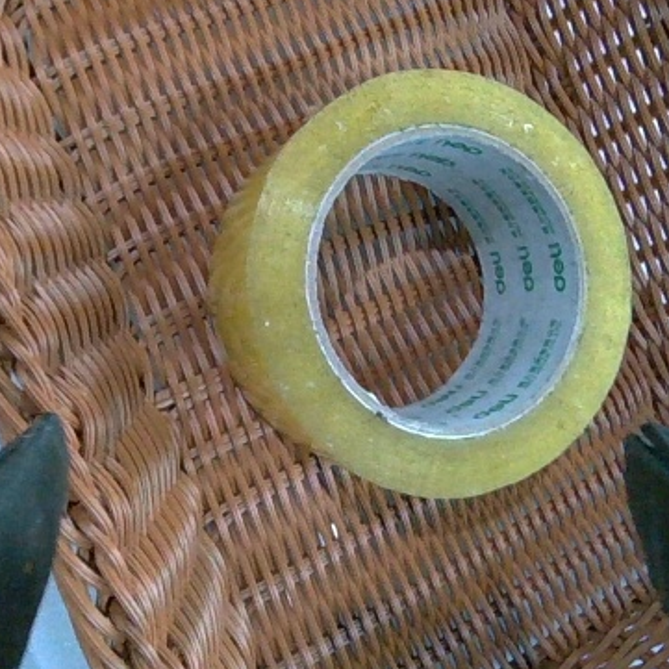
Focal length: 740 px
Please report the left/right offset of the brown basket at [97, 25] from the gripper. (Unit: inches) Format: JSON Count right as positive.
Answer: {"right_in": -2.5}
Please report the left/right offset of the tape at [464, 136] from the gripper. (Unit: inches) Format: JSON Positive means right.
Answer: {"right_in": 1.7}
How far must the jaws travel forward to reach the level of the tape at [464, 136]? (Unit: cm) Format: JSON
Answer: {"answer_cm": 11.4}
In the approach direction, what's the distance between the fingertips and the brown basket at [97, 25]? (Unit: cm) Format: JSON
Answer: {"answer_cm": 16.5}
